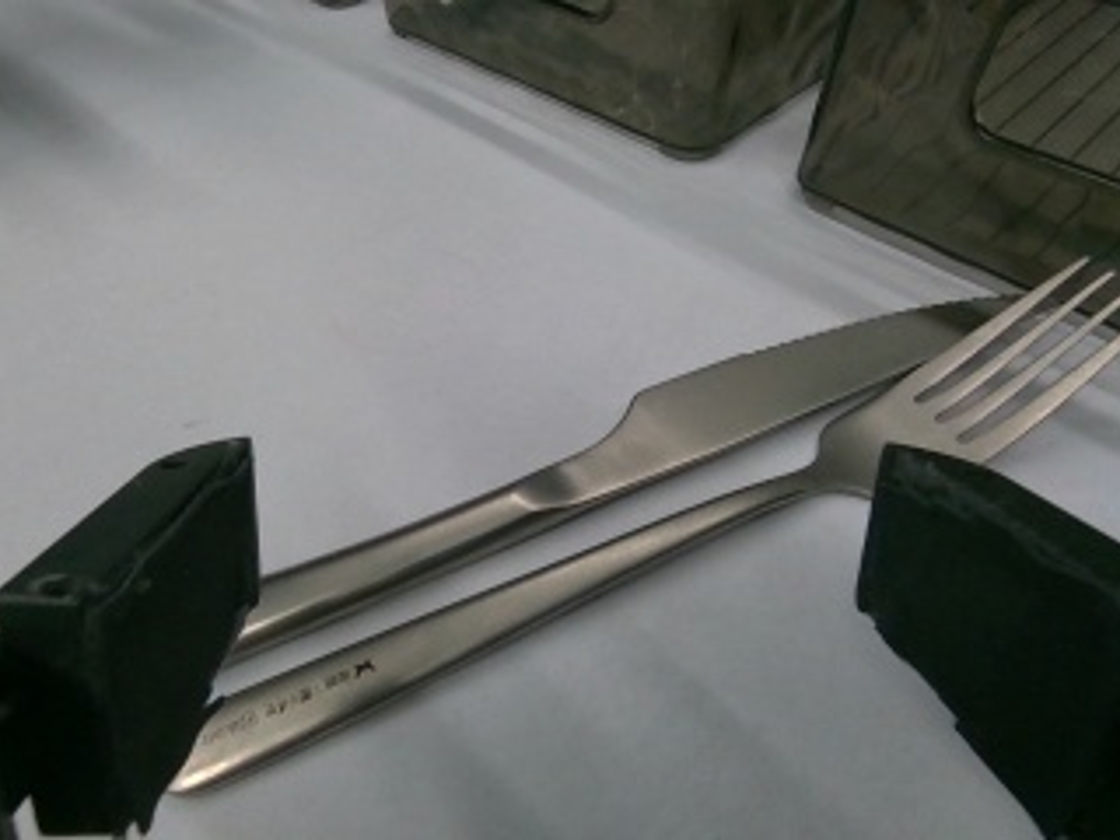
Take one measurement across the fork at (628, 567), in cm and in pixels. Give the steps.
True size ~ 18.4 cm
Opposite edges: (197, 790), (1090, 330)
Size in the image = sqrt((1090 - 197)**2 + (790 - 330)**2) = 1005 px
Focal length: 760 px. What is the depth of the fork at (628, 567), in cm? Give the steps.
Depth = focal length * true size / size in the image = 760 * 18.4 / 1005 = 13.9 cm
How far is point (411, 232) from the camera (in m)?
0.210
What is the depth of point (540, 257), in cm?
19.9
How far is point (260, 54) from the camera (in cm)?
29.2
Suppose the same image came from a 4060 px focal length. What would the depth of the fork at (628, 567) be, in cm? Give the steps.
Depth = focal length * true size / size in the image = 4060 * 18.4 / 1005 = 74.3 cm
